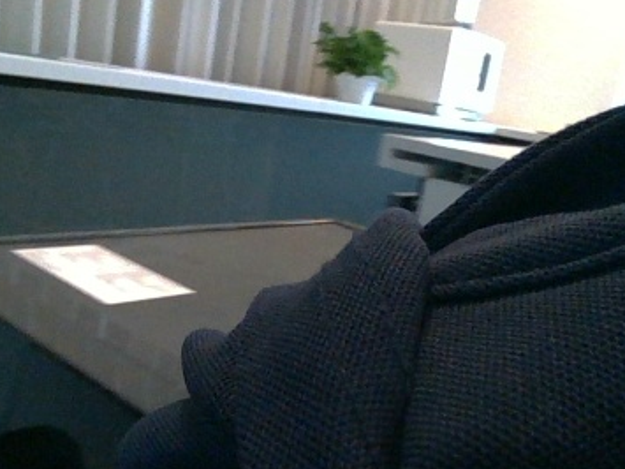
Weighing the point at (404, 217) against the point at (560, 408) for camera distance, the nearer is the point at (560, 408).
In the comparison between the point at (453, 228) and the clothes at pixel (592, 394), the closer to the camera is the clothes at pixel (592, 394).
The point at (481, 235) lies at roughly 3.5 inches from the camera.
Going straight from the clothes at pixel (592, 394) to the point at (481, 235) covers 1.1 inches.
